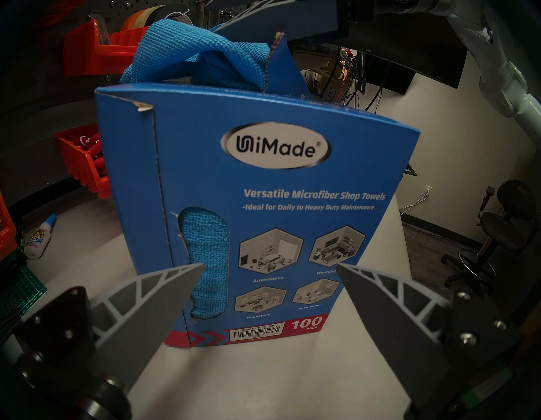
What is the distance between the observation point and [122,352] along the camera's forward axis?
52 millimetres

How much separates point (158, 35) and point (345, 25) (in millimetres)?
112

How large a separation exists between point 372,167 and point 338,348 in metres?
0.22

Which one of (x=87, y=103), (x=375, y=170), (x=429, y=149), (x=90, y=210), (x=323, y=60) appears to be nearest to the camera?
(x=375, y=170)

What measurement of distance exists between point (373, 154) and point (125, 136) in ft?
0.44

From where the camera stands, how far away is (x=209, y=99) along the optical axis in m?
0.09

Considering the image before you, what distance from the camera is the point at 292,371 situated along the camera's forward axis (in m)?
0.20

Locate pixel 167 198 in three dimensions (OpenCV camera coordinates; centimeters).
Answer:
(-5.5, -0.7, 10.8)

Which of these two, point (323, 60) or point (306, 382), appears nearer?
point (306, 382)

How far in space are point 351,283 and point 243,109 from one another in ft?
0.32

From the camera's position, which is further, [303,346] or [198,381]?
[303,346]

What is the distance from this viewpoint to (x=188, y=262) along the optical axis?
0.441 feet

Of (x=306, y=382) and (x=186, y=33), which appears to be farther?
(x=306, y=382)

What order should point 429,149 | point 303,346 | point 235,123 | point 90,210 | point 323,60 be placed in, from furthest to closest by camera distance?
point 429,149 → point 323,60 → point 90,210 → point 303,346 → point 235,123

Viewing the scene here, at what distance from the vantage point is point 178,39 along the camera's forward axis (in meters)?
0.10

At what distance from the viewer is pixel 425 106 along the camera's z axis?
1.81 meters

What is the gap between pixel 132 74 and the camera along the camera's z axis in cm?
10.7

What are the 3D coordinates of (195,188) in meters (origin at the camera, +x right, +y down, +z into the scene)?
(-0.039, -0.012, 0.108)

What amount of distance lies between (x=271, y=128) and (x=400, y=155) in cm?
8.6

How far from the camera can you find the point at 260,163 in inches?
4.25

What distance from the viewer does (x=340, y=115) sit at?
4.06 inches

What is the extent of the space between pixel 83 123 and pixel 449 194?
2983 millimetres

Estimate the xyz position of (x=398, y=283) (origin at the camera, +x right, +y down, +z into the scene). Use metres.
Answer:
(0.051, 0.029, 0.076)
